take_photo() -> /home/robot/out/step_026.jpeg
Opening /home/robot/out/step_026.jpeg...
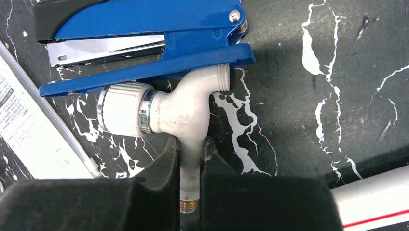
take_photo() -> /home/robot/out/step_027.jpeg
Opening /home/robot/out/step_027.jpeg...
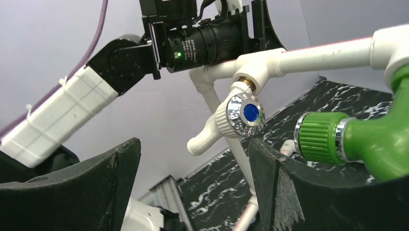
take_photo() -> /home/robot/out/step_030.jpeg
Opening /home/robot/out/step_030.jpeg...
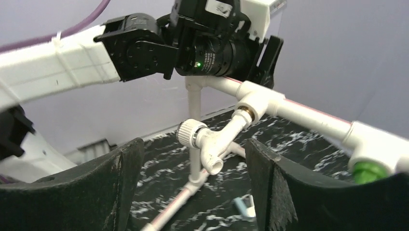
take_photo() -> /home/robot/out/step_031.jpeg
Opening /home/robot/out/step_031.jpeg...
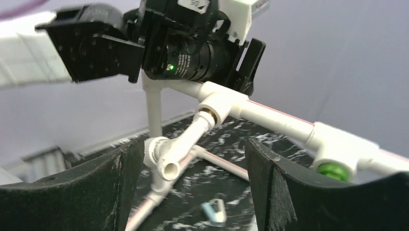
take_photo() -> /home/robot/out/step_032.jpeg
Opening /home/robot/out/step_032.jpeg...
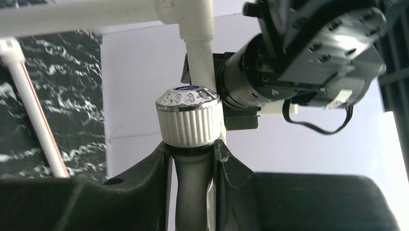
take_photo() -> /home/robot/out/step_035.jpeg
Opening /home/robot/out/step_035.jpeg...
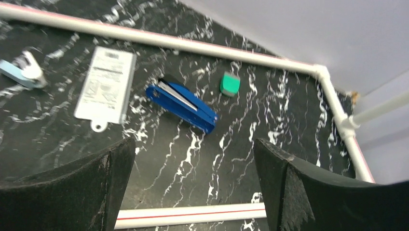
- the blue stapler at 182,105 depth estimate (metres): 0.402
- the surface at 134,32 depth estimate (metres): 0.468
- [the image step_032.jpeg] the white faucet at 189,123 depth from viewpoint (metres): 0.110
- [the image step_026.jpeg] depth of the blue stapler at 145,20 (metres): 0.116
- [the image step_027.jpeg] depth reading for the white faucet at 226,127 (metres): 0.176
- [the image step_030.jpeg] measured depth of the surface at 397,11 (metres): 0.508
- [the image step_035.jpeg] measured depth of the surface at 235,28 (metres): 0.630
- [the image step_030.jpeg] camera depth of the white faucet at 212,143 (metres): 0.242
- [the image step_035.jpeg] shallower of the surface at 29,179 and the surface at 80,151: surface at 29,179
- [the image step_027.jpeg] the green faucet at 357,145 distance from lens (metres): 0.121
